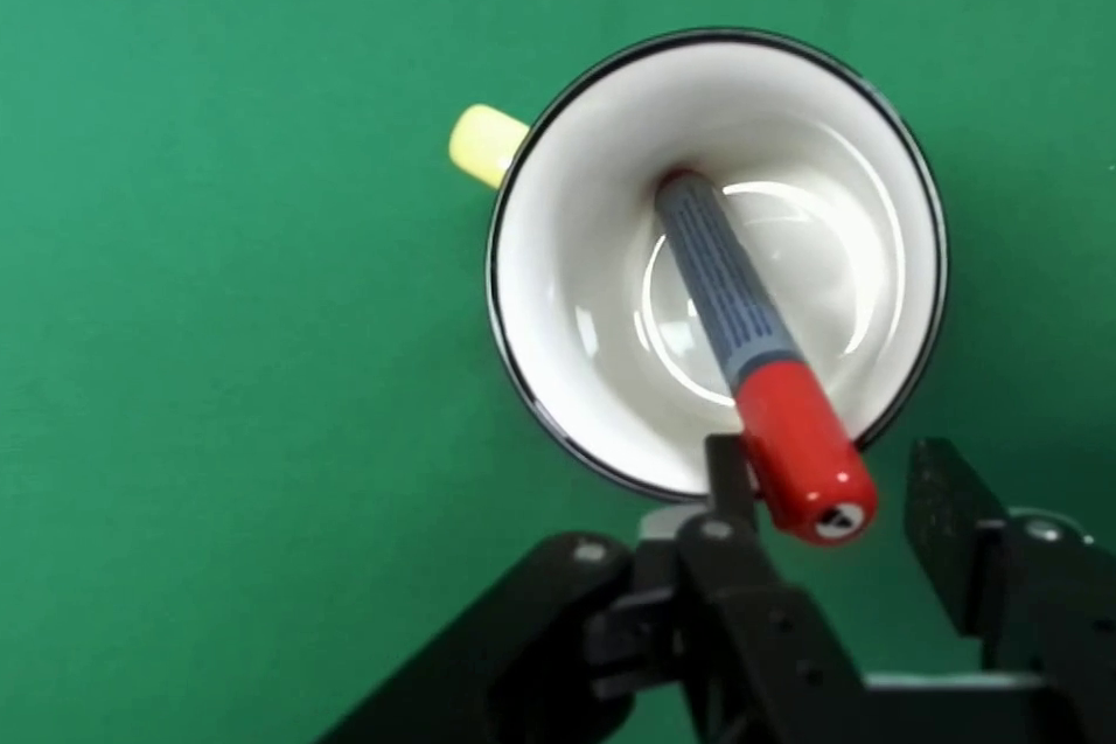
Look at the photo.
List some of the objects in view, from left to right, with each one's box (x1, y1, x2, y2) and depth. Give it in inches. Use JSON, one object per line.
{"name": "white mug", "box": [449, 29, 947, 500], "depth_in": 7.7}
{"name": "red and gray marker", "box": [655, 171, 878, 545], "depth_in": 5.6}

